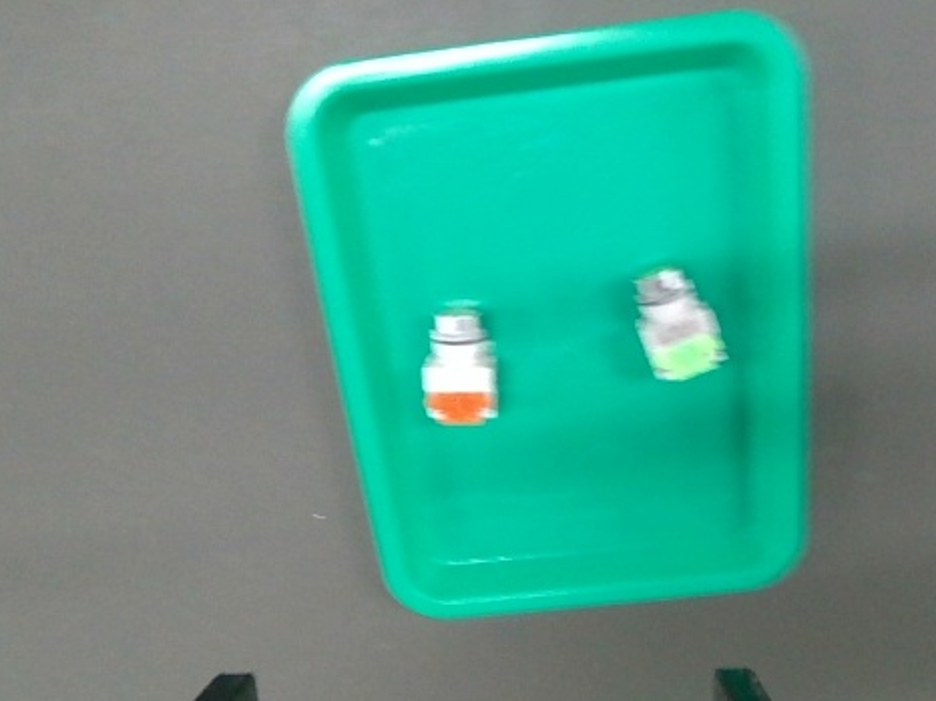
1. how wide the green tray located at (507, 177) is? [cm]
~26.5 centimeters
2. How far does the camera sit from the green tray located at (507, 177)? [cm]
~43.4 centimeters
